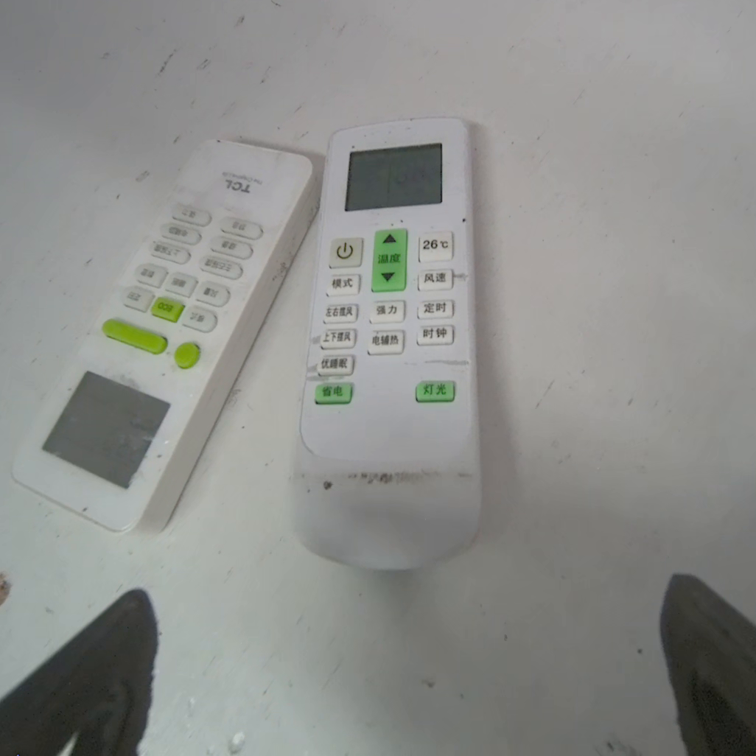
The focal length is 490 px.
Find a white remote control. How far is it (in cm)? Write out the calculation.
Pixel: (118, 435)
Edge pixels: (80, 512), (262, 148)
Size in pixels = √((262 - 80)² + (512 - 148)²) = 407 px
True size ≈ 14.0 cm
Distance from the camera = focal length × true size / size in pixels = 490 × 14.0 / 407 = 16.9 cm
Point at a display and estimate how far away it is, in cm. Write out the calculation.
Pixel: (393, 177)
Edge pixels: (347, 181), (441, 173)
Size in pixels = √((441 - 347)² + (181 - 173)²) = 94 px
True size ≈ 3.6 cm
Distance from the camera = focal length × true size / size in pixels = 490 × 3.6 / 94 = 18.8 cm
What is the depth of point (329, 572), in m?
0.143
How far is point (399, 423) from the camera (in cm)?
14.5
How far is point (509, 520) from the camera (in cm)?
14.1
